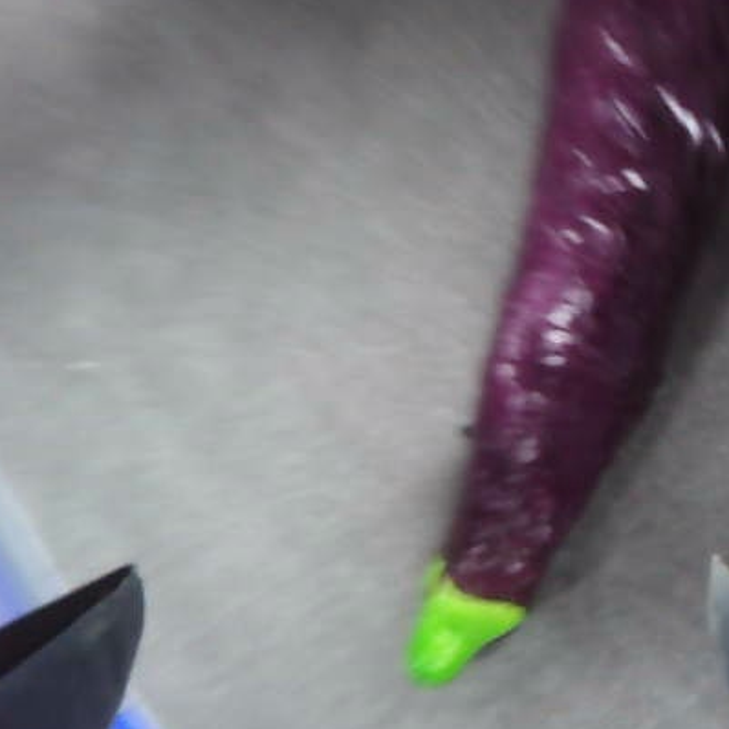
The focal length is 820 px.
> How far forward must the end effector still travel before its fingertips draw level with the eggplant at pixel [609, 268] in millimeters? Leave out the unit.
36
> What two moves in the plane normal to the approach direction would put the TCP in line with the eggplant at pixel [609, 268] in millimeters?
31 to the right; 45 up
